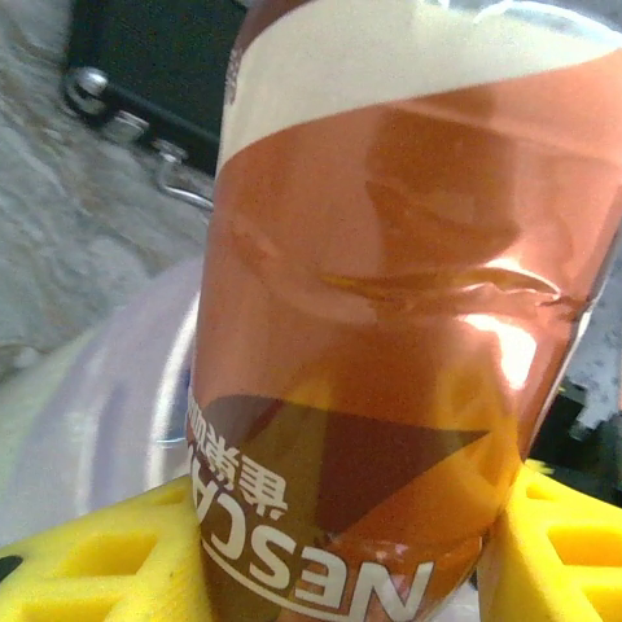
Prompt: Determine the displacement, expressed in the gripper frame, that brings the fingertips to the bottle at (x=432, y=162). Reply in plain English.
Response: The fingertips need to go 0.9 centimeters to the right, 6.3 centimeters up and 1.2 centimeters back.

